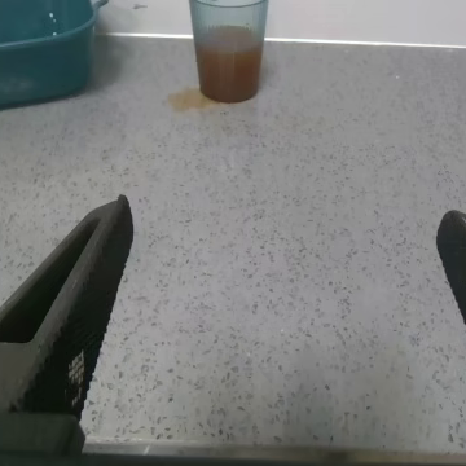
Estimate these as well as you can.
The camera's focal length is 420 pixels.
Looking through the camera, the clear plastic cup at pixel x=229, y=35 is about 42.9cm away.
